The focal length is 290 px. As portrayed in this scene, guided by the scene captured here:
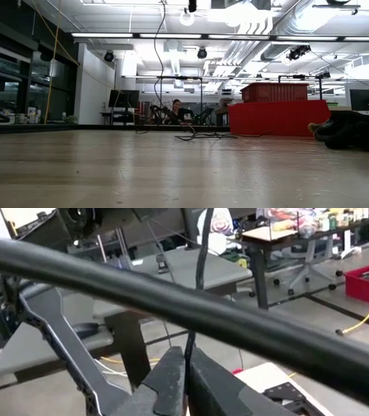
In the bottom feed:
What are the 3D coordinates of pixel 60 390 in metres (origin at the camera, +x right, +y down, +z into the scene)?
(-0.997, 0.628, 2.262)

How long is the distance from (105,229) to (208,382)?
264 mm

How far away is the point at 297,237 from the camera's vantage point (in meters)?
2.001

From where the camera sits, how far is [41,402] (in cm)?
215.9

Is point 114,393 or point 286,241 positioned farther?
point 286,241

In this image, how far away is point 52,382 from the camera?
2398 millimetres

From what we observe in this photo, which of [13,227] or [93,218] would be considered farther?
[13,227]

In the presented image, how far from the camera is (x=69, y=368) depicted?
47.2 cm

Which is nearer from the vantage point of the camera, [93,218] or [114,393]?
[93,218]

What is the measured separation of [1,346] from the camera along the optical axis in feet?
9.177

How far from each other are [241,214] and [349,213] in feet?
4.178

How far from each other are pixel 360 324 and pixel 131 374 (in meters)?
2.095

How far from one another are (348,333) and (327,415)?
1.941 metres

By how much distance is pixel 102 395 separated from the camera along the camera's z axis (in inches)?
19.15

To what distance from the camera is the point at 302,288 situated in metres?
3.151

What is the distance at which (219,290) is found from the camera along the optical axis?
32.76 inches

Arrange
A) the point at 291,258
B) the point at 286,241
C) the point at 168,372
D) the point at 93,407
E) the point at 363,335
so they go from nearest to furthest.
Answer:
the point at 168,372, the point at 93,407, the point at 286,241, the point at 363,335, the point at 291,258

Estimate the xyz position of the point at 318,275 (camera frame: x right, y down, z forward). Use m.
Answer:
(1.423, -0.392, 3.243)

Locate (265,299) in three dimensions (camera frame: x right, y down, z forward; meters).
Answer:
(0.681, -0.104, 2.554)

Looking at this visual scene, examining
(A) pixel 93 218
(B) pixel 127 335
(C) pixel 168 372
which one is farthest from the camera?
(B) pixel 127 335

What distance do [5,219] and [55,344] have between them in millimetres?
2732

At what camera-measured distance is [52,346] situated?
1.534ft

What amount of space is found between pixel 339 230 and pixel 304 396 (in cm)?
177.9
